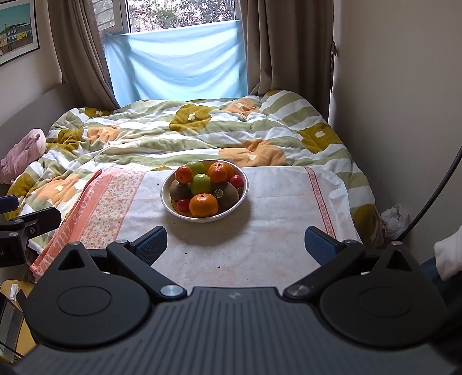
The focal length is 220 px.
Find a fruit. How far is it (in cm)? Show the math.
Position in the image: (202, 204)
Endpoints: (189, 205), (218, 205)
Apparent size = 218 - 189 = 29 px
Real size ≈ 5.9 cm
Distance from the camera = focal length · real size / apparent size = 220 · 5.9 / 29 = 44.8 cm
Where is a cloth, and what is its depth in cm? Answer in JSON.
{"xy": [288, 37], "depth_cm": 112.7}
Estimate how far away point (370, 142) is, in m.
0.98
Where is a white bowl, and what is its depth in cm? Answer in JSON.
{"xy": [166, 198], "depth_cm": 47.5}
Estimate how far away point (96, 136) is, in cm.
112.0
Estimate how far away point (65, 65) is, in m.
1.21
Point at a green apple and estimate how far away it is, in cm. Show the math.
Position in the image: (201, 184)
Endpoints: (190, 185), (211, 182)
Apparent size = √((211 - 190)² + (185 - 182)²) = 21 px
Real size ≈ 4.8 cm
Distance from the camera = focal length · real size / apparent size = 220 · 4.8 / 21 = 50.3 cm
